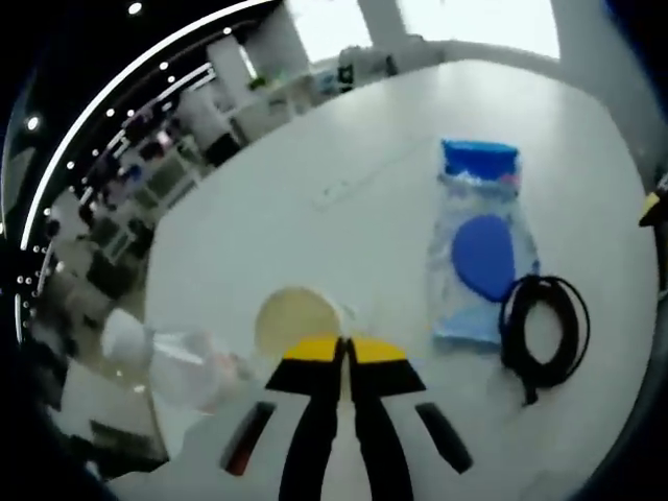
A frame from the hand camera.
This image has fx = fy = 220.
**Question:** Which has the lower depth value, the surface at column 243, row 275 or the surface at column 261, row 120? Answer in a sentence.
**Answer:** Out of the surface at column 243, row 275 and the surface at column 261, row 120, closest to the camera is the surface at column 243, row 275.

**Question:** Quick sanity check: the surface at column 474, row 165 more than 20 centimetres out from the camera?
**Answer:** Yep.

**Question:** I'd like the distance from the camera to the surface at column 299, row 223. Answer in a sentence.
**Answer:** Looking through the camera, the surface at column 299, row 223 is about 33.9 centimetres away.

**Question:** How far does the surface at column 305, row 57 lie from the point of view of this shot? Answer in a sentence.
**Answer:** The surface at column 305, row 57 has a depth from the camera of 312.2 centimetres.

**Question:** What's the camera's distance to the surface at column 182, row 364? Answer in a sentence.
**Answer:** Along the camera's viewing axis, the surface at column 182, row 364 is 8.9 centimetres out.

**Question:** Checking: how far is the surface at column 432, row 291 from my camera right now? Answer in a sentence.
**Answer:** Looking through the camera, the surface at column 432, row 291 is about 19.8 centimetres away.

